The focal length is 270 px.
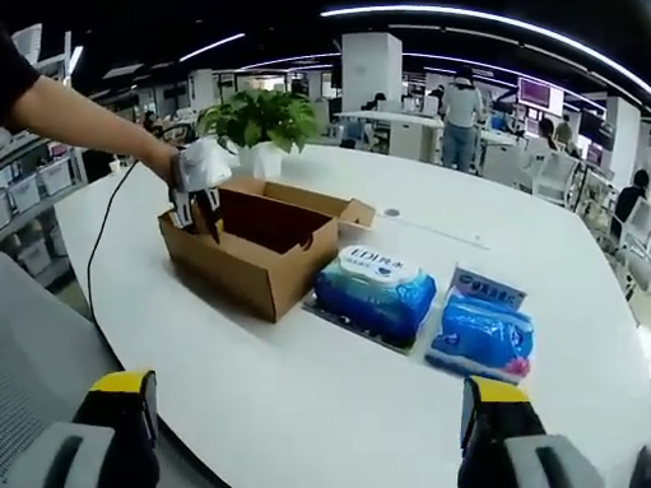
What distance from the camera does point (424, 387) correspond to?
25.6cm

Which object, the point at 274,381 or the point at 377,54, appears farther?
the point at 377,54

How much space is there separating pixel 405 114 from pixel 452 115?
282.9 cm

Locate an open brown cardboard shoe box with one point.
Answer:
(260, 256)

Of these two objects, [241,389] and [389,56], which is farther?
[389,56]

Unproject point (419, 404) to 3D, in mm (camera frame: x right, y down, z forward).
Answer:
(104, 170, 238)

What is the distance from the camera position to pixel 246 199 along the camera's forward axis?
0.49 metres

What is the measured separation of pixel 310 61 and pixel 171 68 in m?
3.50

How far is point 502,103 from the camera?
4.50 m

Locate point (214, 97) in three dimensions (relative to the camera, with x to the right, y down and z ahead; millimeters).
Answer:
(-2661, -3643, 5501)

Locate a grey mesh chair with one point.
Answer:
(12,368)

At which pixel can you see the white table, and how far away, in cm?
(311, 394), 25.4 cm

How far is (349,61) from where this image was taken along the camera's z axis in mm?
4741

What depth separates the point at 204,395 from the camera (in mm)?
241

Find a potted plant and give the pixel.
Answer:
[260,120]

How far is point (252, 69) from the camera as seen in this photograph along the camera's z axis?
17.330 ft

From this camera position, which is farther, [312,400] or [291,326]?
[291,326]

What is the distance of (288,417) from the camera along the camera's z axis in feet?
0.75

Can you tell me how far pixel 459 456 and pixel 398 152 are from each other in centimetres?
344.2

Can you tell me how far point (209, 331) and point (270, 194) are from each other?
413mm

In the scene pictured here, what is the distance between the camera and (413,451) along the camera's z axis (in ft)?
0.63
